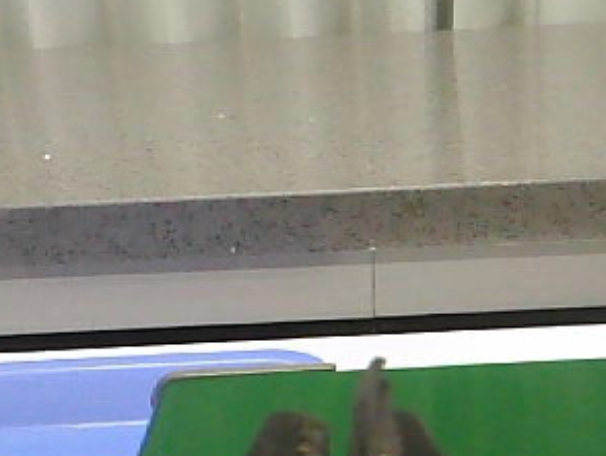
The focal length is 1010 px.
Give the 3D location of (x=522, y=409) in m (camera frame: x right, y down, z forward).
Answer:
(0.087, 0.072, 0.398)

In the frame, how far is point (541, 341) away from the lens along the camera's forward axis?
60.3 centimetres

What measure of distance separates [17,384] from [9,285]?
10.9 centimetres

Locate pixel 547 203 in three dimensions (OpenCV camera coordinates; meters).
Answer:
(0.146, -0.015, 0.598)

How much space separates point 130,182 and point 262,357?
0.167m

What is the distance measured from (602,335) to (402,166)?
162 mm

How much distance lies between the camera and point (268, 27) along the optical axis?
1191 millimetres

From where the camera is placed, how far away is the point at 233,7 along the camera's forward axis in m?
1.183

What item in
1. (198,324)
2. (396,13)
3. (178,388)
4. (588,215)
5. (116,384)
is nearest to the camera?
(178,388)

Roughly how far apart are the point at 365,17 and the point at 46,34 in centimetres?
37.1

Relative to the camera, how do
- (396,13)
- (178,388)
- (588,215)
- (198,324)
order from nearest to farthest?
1. (178,388)
2. (588,215)
3. (198,324)
4. (396,13)

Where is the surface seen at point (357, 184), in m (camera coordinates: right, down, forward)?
(0.033, -0.026, 0.611)

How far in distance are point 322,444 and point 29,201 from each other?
1.776 feet

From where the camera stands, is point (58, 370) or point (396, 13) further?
point (396, 13)

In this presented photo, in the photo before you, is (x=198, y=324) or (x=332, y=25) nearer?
(x=198, y=324)

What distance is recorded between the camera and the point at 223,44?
1161mm

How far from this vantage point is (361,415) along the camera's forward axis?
0.402 ft

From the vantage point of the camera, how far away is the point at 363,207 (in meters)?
0.605

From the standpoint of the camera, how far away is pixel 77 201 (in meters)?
0.617

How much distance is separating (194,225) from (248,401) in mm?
211

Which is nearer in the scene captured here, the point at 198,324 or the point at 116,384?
the point at 116,384

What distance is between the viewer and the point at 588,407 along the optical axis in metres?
0.396

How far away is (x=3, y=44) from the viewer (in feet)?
3.941
